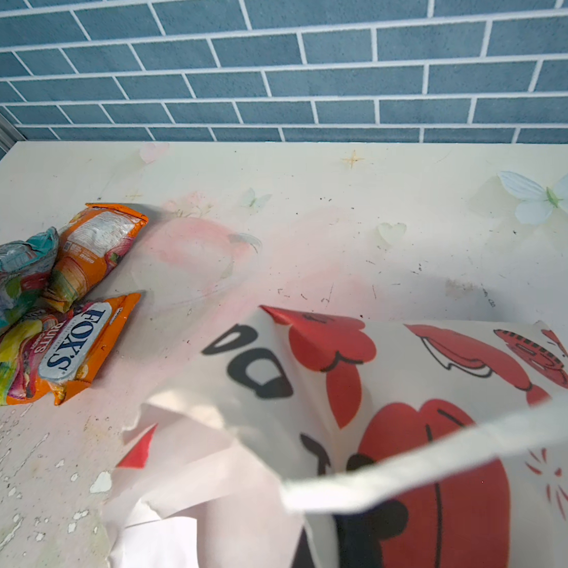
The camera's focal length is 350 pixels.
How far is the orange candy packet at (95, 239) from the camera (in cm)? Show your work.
True size ~ 14.4 cm
Endpoints: (44, 299), (125, 206)
Apparent size = sqrt((125 - 44)**2 + (299 - 206)**2) = 123 px
Depth = focal length * true size / apparent size = 350 * 14.4 / 123 = 41.0 cm
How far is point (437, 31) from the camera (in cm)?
38.9
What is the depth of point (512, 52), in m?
0.391
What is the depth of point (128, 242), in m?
0.448
